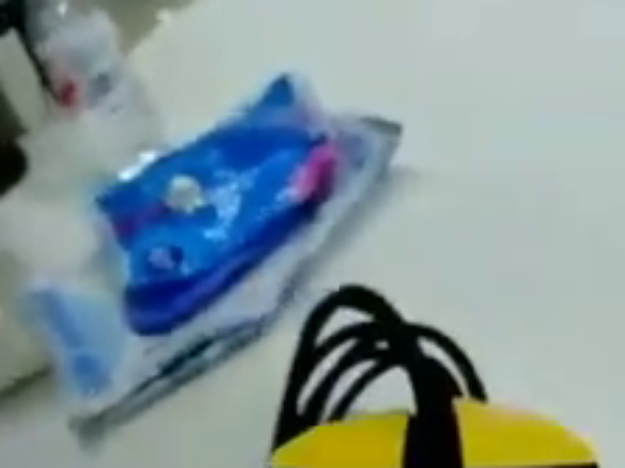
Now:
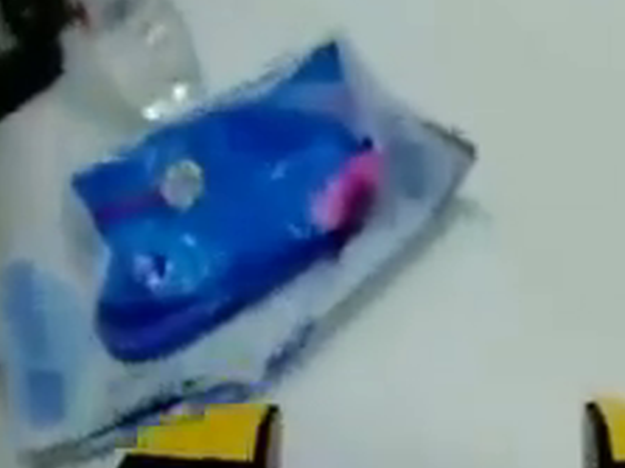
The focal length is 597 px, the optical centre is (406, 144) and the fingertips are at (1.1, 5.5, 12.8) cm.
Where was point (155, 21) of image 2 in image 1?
[125, 99]
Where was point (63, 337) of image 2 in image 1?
[96, 330]
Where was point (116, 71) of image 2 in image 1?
[98, 140]
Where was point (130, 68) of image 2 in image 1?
[108, 138]
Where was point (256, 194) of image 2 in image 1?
[242, 191]
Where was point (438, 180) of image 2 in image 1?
[375, 156]
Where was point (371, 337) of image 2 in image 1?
[347, 272]
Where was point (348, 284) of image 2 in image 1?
[323, 234]
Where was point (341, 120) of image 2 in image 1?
[299, 126]
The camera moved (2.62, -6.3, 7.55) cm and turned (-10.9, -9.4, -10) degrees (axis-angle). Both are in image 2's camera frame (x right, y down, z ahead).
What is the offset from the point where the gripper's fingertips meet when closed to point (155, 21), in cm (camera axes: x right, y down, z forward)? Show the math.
Same point in image 1: (125, 99)
Lens distortion: noticeable, but triangulation still works here
Without the rotation = (125, 99) rotated by (10.9, 9.4, 10) degrees = (250, -51)
Disparity in x = 250 - 155 = 95 px
Pixels from centre = 250 - 406 = -156 px
Depth = (focal length × move right - pixels from centre × move ahead) / disparity = (597 × 2.62 - (-156) × 7.55) / 95 = (1564.14 - (-1177.8)) / 95 = 2741.94 / 95 = 28.9 cm
Right of the camera ≈ -13.2 cm
Down from the camera ≈ -6.5 cm
From the fingertips = (right, down, depth) - fingertips = (-13.2, -6.5, 28.9) - (1.1, 5.5, 12.8) = (-14.3, -12.0, 16.1) cm
Between the fingers? no
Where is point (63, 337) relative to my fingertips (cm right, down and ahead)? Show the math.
Same point in image 1: (96, 330)
Lens distortion: too large to triangulate
Depth ≈ 20.4 cm
Right of the camera ≈ -14.0 cm
Down from the camera ≈ 7.9 cm
From the fingertips = (right, down, depth) - fingertips = (-14.0, 7.9, 20.4) - (1.1, 5.5, 12.8) = (-15.1, 2.4, 7.6) cm
Between the fingers? no
